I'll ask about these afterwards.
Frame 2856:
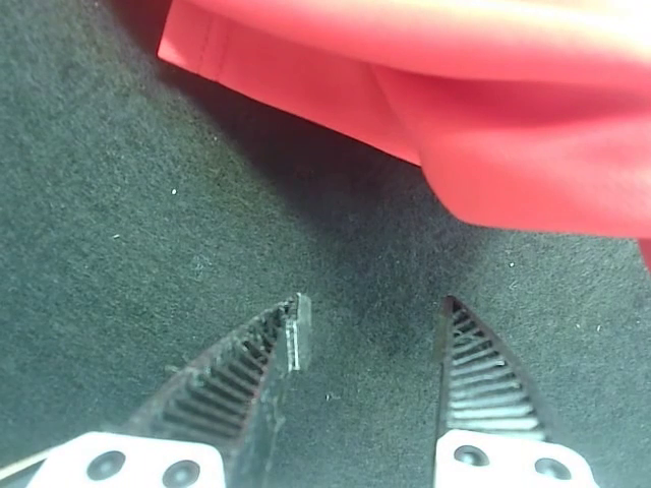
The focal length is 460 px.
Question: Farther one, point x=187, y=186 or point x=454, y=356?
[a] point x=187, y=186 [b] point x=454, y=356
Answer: a

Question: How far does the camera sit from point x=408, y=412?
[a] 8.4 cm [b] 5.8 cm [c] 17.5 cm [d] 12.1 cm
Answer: c

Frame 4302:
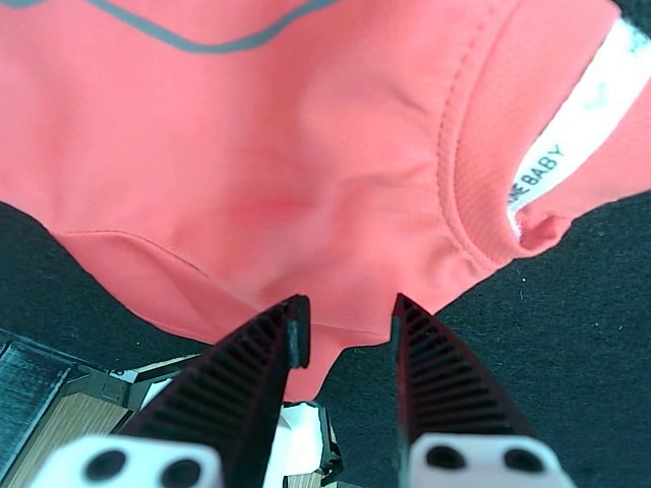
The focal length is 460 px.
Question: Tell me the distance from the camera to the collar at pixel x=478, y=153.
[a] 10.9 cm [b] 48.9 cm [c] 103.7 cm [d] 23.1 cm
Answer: a

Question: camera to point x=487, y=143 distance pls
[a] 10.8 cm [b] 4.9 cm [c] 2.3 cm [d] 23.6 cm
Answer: a

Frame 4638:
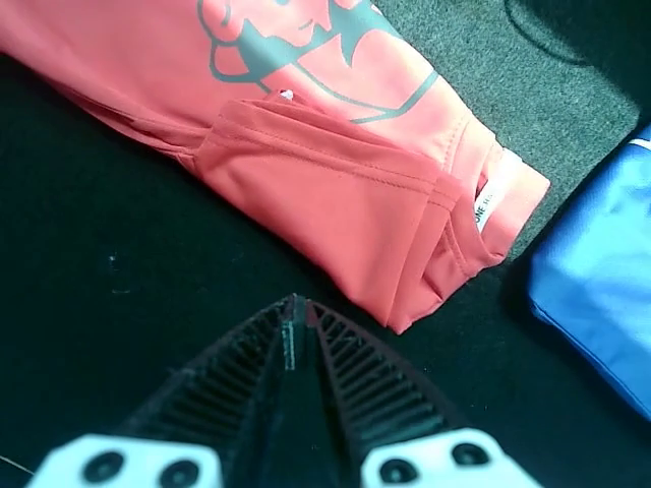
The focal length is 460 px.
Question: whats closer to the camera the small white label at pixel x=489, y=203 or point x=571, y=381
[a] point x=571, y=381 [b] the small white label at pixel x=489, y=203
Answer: b

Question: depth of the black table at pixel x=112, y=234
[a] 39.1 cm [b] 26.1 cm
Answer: b

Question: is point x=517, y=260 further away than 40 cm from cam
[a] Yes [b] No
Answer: b

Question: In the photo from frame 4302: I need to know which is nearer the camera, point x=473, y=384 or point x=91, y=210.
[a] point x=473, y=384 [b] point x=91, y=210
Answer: a

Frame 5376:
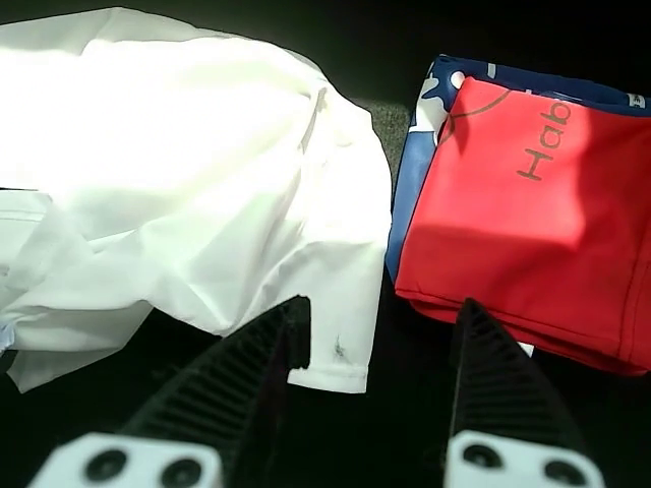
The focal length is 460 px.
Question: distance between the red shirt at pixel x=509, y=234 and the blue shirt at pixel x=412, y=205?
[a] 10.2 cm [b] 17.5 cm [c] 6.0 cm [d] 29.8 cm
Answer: c

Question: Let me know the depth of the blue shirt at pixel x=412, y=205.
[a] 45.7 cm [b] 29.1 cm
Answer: b

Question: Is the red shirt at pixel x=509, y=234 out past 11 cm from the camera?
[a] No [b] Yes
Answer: b

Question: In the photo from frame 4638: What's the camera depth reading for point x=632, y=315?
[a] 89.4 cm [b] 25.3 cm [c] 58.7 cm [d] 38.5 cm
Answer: b

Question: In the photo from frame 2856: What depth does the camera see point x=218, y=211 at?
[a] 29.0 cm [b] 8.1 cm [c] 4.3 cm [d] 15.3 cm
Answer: d

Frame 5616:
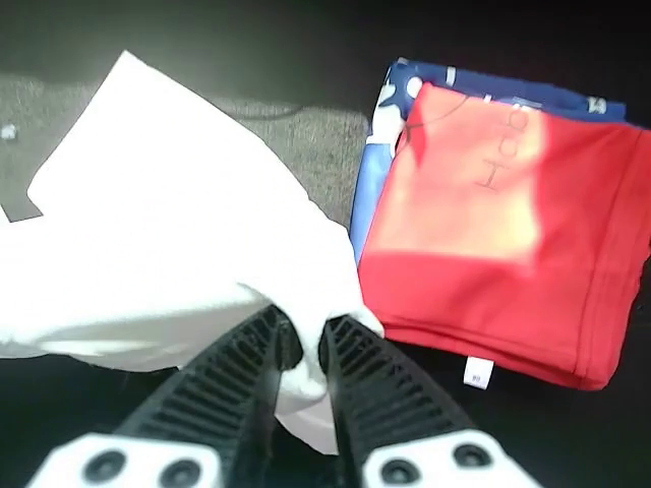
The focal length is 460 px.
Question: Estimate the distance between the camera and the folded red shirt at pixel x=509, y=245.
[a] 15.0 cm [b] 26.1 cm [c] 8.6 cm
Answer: b

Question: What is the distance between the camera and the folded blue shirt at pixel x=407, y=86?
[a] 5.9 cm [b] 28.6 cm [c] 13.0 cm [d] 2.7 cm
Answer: b

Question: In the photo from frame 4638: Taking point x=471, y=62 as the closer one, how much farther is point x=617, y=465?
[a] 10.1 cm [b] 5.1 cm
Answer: b

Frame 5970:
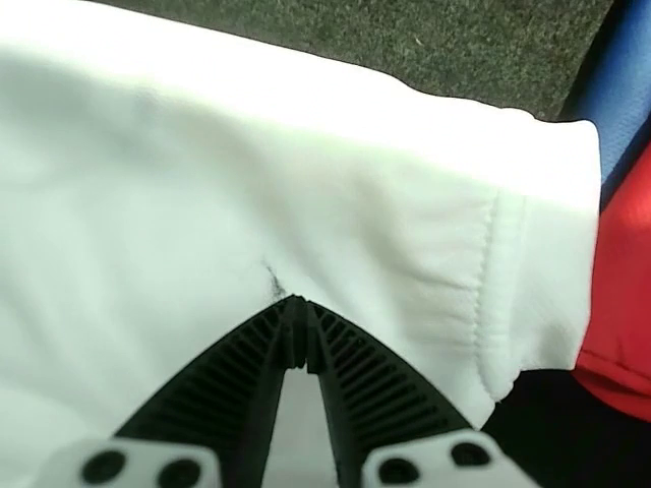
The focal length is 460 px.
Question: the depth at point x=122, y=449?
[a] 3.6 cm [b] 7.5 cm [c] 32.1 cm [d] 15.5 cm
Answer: b

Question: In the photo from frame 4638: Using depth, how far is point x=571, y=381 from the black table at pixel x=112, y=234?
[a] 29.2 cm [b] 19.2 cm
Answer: a

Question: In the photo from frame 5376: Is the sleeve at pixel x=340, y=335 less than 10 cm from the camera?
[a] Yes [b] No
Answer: b

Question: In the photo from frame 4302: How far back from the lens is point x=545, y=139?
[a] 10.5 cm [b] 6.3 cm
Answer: a

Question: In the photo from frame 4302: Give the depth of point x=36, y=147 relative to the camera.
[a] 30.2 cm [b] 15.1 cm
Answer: b

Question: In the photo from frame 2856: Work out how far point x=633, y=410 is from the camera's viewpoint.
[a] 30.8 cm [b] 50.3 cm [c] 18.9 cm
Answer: c

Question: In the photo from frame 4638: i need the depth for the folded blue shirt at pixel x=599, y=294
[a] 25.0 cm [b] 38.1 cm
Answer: a

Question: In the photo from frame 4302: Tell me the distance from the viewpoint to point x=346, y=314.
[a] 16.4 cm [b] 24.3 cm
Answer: a

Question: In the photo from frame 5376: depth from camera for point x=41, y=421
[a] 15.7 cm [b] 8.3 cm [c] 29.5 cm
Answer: c

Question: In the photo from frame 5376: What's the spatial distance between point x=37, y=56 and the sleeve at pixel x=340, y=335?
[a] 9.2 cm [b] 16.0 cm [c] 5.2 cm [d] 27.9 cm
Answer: d

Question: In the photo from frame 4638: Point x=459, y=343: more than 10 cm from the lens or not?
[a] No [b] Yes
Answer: b

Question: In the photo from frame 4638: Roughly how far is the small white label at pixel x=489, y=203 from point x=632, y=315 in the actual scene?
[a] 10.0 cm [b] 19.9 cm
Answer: a

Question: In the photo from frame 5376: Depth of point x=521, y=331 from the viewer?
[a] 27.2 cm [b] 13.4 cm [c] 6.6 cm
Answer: a

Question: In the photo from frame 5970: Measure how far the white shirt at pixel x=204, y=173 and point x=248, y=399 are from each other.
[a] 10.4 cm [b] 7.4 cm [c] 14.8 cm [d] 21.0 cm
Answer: b

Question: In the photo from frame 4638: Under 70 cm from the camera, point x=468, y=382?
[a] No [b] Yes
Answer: b

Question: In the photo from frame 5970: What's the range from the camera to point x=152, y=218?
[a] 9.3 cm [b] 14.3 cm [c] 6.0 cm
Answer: b

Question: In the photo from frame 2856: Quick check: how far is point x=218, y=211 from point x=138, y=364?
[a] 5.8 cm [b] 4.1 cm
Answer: a

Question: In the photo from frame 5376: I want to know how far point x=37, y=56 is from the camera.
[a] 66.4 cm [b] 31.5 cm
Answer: b

